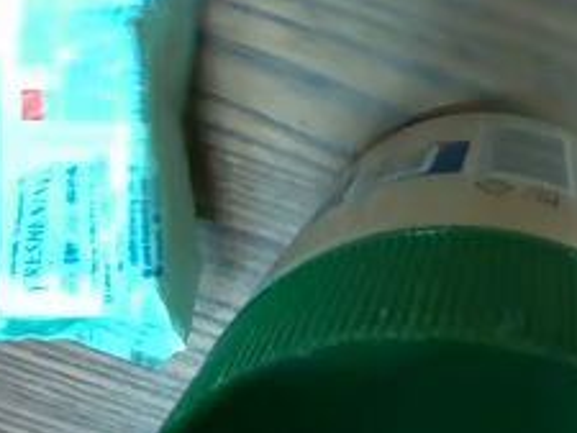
[INFO] estimated depth of pixel column 362, row 385: 7.2 centimeters
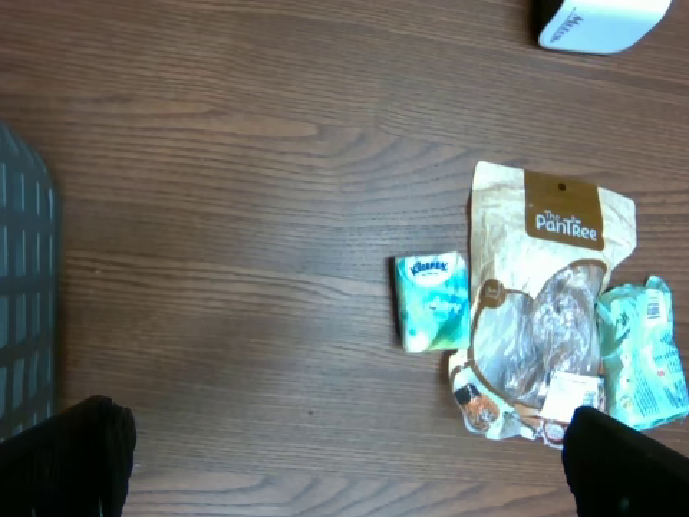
[INFO] estimated depth of pixel column 185, row 404: 36.3 centimeters
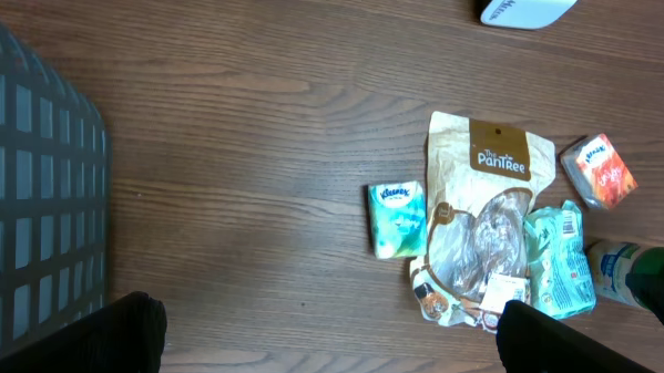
[INFO] estimated depth of pixel column 481, row 69: 41.4 centimeters
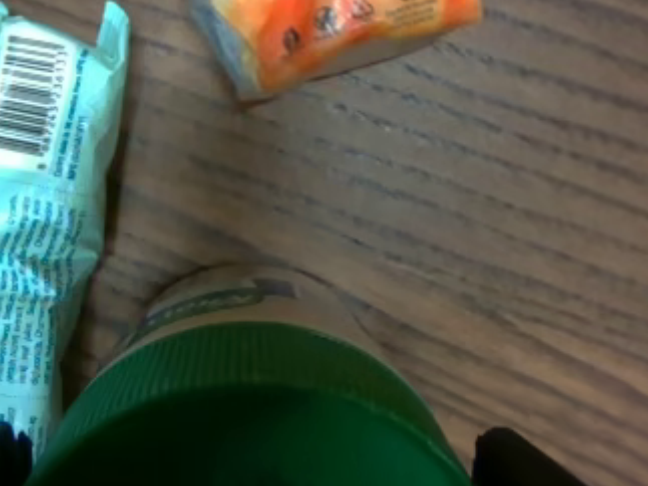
[INFO] estimated depth of pixel column 602, row 420: 17.6 centimeters
